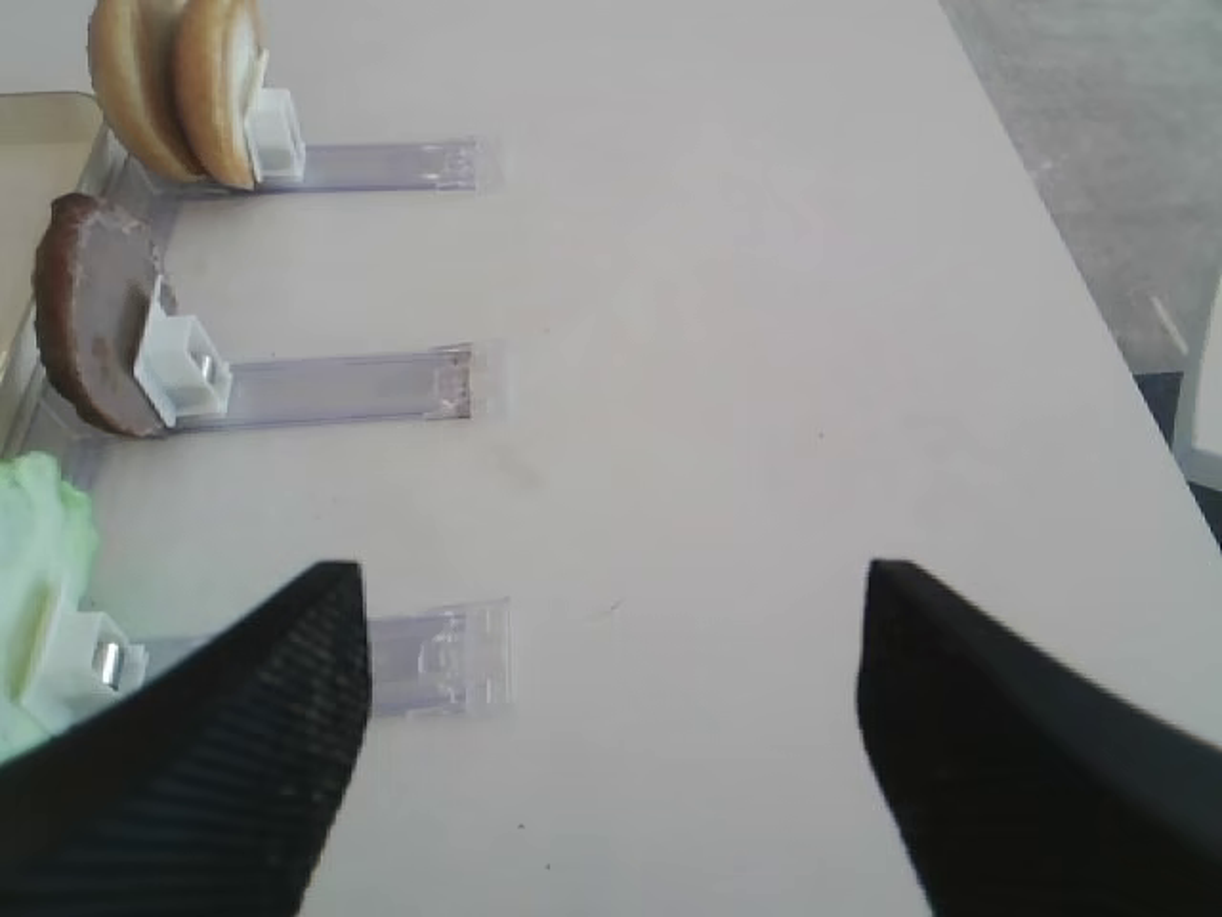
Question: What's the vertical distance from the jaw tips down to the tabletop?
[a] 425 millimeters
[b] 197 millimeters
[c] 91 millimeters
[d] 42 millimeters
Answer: b

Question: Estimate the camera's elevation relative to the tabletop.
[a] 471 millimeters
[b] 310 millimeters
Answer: b

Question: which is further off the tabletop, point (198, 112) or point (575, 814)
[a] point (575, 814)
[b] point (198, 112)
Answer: b

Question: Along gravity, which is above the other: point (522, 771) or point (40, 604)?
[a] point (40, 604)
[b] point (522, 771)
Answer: a

